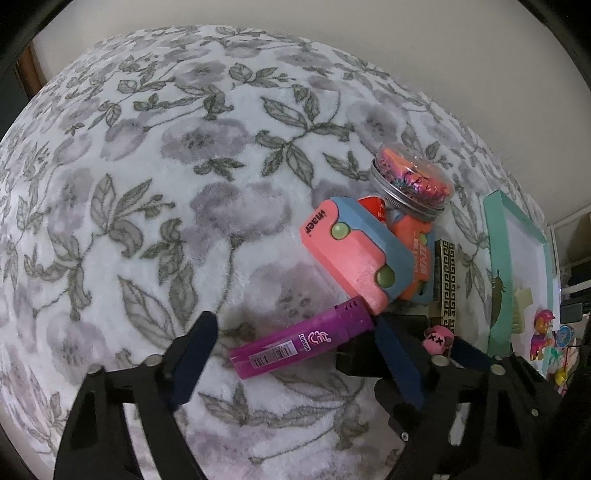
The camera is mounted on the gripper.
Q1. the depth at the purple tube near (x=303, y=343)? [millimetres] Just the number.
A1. 109

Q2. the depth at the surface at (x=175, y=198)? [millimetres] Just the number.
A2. 137

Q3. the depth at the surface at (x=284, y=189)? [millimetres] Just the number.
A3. 155

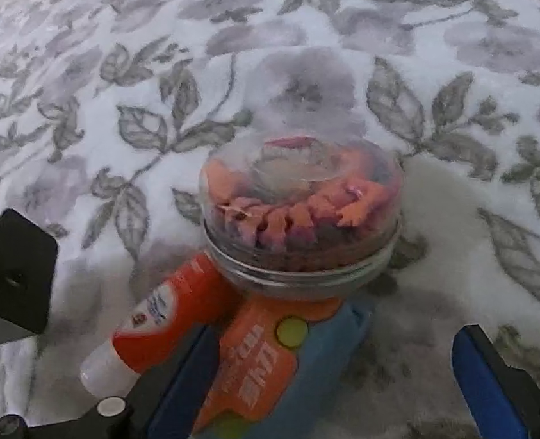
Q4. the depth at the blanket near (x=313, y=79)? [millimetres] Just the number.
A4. 197

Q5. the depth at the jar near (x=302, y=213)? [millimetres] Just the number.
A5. 113

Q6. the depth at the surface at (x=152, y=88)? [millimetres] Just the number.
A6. 223

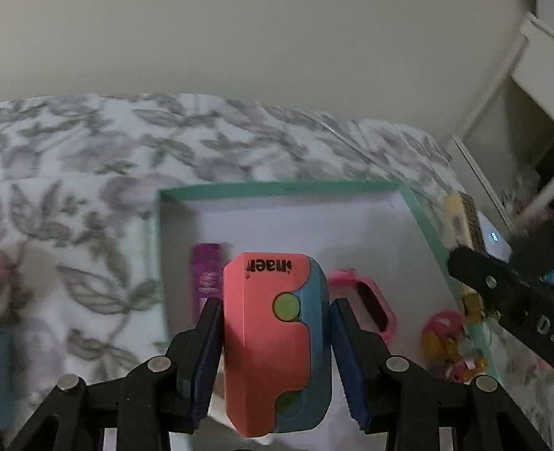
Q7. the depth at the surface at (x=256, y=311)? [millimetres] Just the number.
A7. 101

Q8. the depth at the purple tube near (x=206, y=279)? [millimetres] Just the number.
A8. 193

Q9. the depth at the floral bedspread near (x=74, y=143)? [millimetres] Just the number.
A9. 246

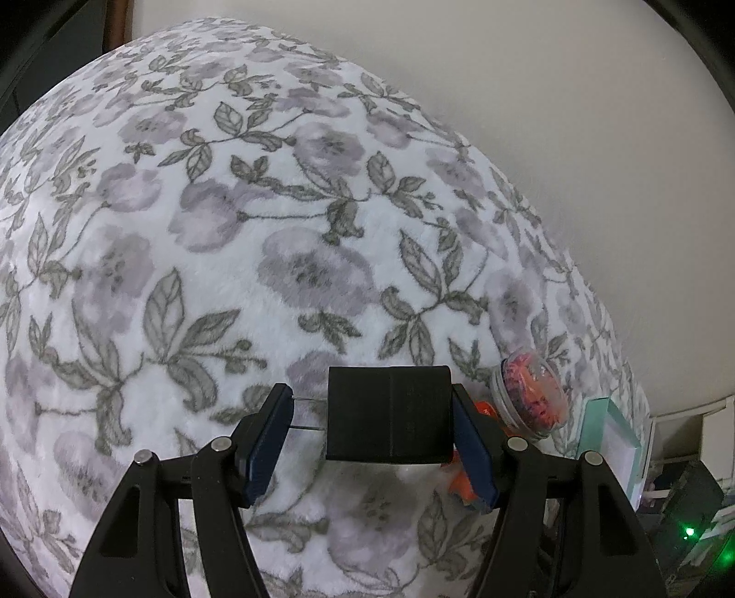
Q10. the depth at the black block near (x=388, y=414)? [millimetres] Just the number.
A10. 100

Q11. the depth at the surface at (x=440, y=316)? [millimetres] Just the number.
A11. 193

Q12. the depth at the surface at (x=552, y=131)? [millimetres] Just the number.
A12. 230

